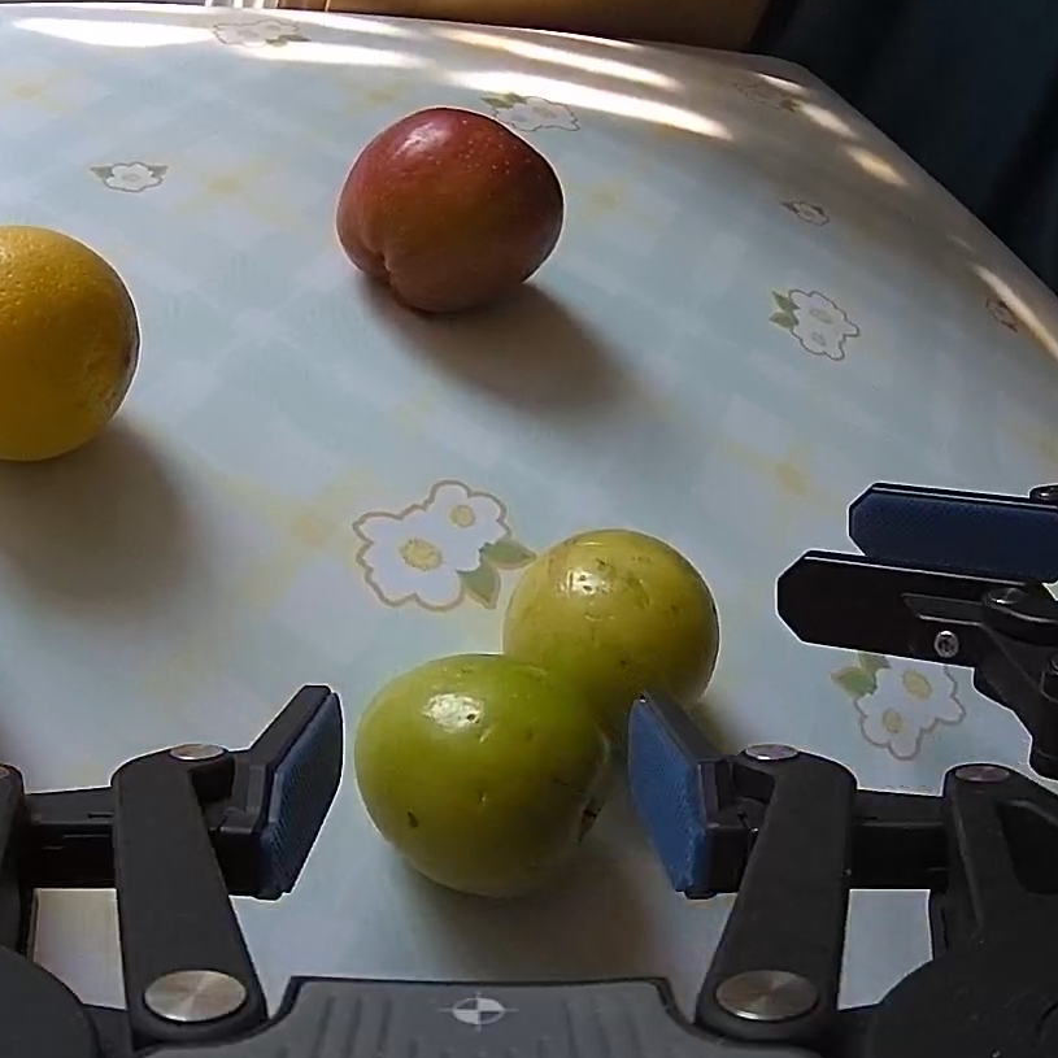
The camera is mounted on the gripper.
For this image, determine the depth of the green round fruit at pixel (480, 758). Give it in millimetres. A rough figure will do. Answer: 160 mm.
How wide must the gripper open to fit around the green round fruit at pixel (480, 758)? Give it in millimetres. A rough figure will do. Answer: 46 mm.
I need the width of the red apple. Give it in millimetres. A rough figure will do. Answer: 64 mm.
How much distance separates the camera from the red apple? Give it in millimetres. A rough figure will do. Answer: 270 mm.
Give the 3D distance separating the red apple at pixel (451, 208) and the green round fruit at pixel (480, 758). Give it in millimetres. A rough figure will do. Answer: 166 mm.
